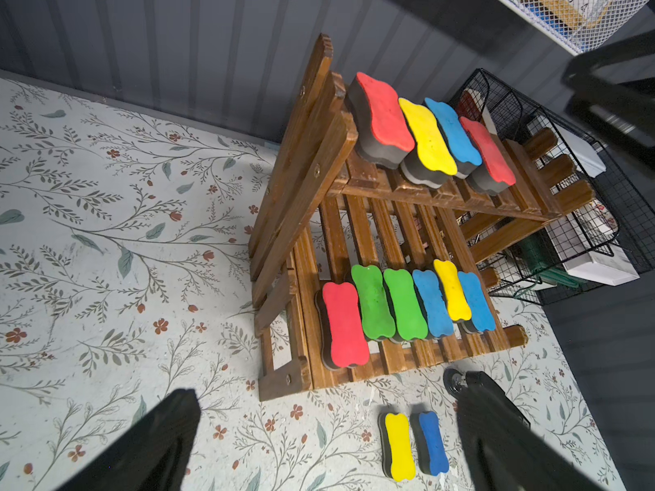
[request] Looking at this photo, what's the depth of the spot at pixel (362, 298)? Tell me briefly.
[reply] The z-distance from the camera to the spot at pixel (362, 298) is 10.2 inches.
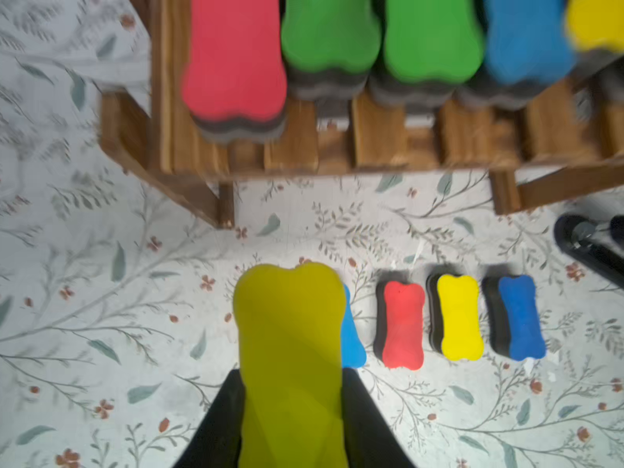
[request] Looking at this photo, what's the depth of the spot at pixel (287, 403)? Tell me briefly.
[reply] The z-distance from the camera to the spot at pixel (287, 403) is 2.9 inches.
